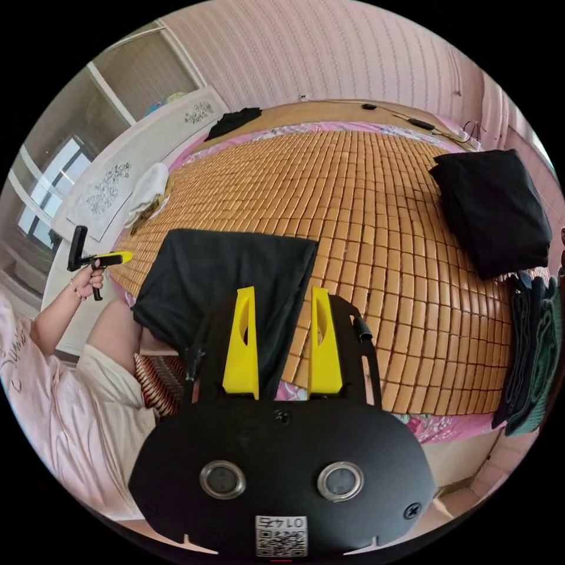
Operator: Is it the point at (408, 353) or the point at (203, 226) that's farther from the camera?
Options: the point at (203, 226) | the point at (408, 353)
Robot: the point at (203, 226)
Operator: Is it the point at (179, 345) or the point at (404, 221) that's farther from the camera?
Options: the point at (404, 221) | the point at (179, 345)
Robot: the point at (179, 345)
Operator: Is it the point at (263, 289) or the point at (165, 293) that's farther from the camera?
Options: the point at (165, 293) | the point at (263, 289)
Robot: the point at (165, 293)
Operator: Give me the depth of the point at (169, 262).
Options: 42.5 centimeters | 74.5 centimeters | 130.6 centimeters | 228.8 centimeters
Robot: 42.5 centimeters
